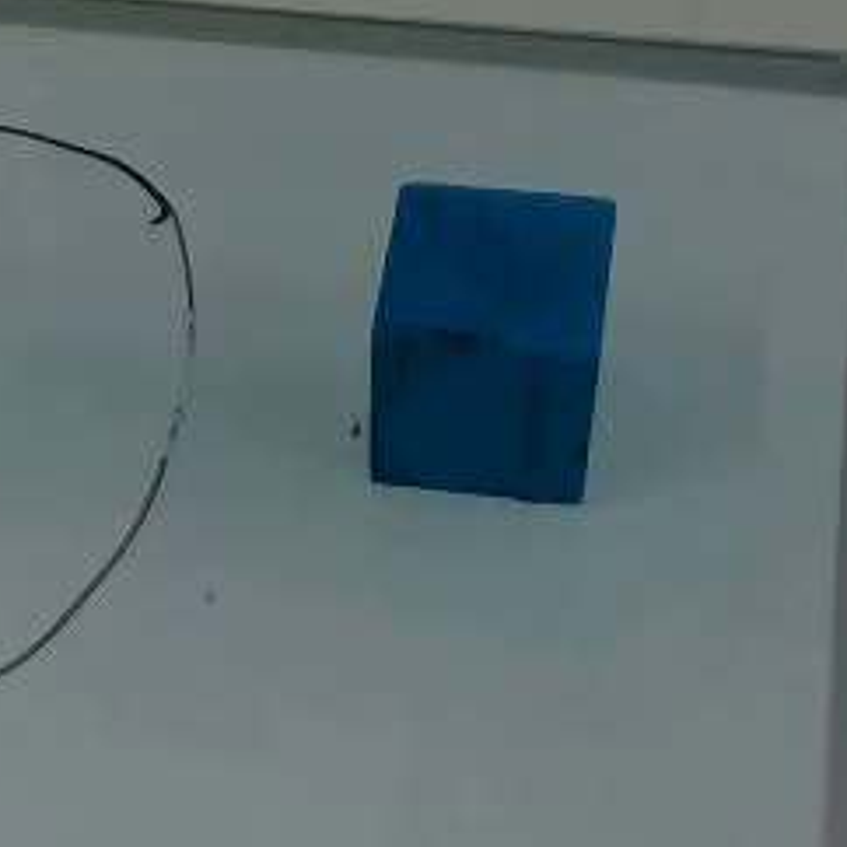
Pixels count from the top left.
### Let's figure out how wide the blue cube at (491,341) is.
roughly 4.8 centimetres

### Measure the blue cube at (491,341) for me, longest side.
roughly 6.8 centimetres

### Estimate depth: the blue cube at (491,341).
roughly 44.0 centimetres

